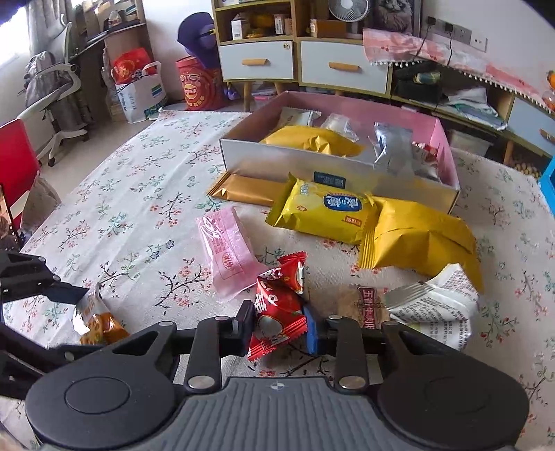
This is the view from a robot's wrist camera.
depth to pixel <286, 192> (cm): 23.2
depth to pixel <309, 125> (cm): 32.7
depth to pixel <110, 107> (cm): 142.1
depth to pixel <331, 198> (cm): 21.8
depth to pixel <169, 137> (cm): 40.0
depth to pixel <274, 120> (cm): 35.8
